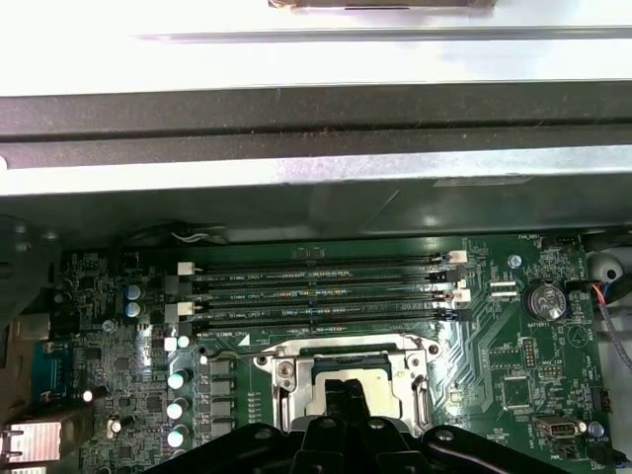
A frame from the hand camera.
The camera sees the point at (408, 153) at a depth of 7.5 centimetres.
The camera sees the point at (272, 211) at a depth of 16.1 centimetres.
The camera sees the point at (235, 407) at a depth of 20.8 centimetres.
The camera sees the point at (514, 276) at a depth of 22.4 centimetres.
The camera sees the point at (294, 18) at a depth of 26.0 centimetres.
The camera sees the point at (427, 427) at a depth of 20.4 centimetres.
